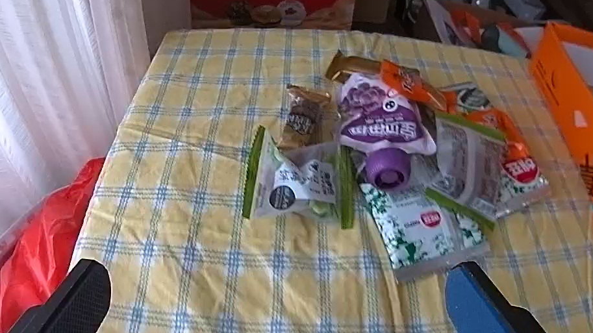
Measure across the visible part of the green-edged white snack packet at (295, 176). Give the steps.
Real size: about 7.8 cm
Edge pixels: (245, 171), (354, 182)
Size in the image = sqrt((354 - 245)^2 + (182 - 171)^2) = 110 px
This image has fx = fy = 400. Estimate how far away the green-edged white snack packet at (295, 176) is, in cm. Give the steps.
Depth = focal length * real size / size in the image = 400 * 7.8 / 110 = 28.4 cm
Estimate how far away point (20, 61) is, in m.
0.344
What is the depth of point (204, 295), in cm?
23.2
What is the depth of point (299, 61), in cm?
39.5
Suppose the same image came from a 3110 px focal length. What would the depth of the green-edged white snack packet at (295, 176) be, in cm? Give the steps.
Depth = focal length * real size / size in the image = 3110 * 7.8 / 110 = 220.5 cm
